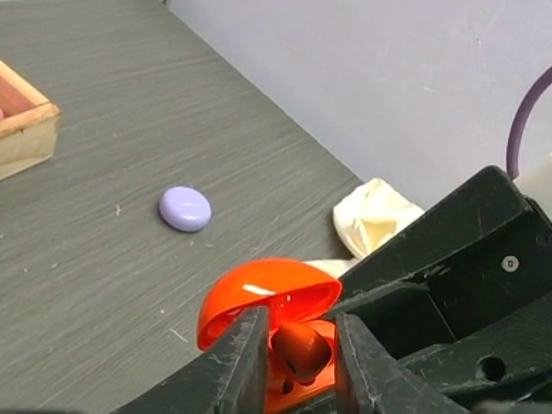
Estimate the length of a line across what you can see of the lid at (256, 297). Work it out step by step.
True size: about 3.8 cm
Endpoints: (200, 313), (330, 277)
Size in pixels = sqrt((330 - 200)^2 + (313 - 277)^2) = 135 px
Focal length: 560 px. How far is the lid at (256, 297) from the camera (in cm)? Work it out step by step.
Distance from the camera = focal length * true size / size in pixels = 560 * 3.8 / 135 = 15.8 cm
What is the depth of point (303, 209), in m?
0.64
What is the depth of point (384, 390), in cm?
9.0
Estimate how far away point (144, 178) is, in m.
0.55
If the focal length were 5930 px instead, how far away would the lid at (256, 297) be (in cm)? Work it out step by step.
Distance from the camera = focal length * true size / size in pixels = 5930 * 3.8 / 135 = 166.9 cm
